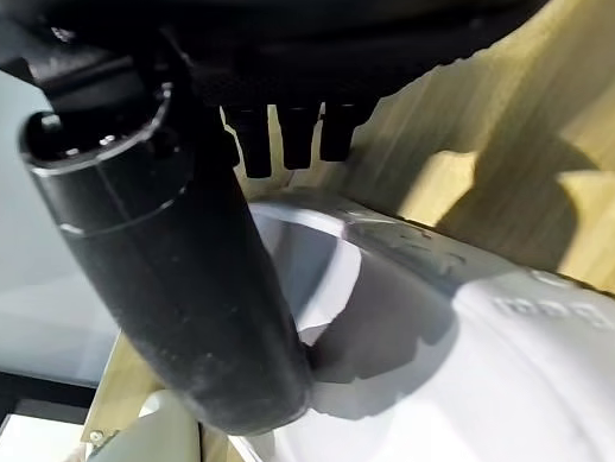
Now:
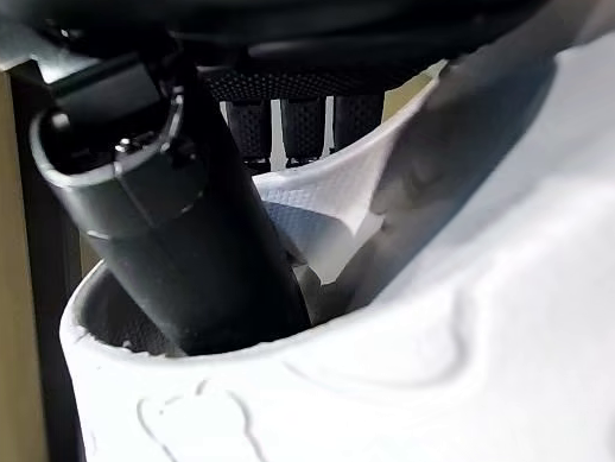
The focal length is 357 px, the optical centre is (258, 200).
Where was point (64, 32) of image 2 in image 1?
on the gripper
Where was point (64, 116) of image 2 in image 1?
on the gripper
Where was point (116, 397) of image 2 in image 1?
out of view
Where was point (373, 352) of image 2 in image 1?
out of view
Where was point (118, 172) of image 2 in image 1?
moved
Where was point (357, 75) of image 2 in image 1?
on the gripper
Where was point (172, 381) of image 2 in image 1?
out of view
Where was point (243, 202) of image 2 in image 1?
on the gripper
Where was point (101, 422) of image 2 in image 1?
out of view
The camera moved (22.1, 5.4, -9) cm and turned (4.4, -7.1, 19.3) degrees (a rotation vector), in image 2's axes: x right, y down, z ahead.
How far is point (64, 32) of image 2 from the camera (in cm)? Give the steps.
In image 1: it moves with the camera, so can't triangulate
Estimated depth ≈ 5.1 cm
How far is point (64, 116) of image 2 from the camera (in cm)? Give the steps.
In image 1: it moves with the camera, so can't triangulate
Estimated depth ≈ 5.7 cm
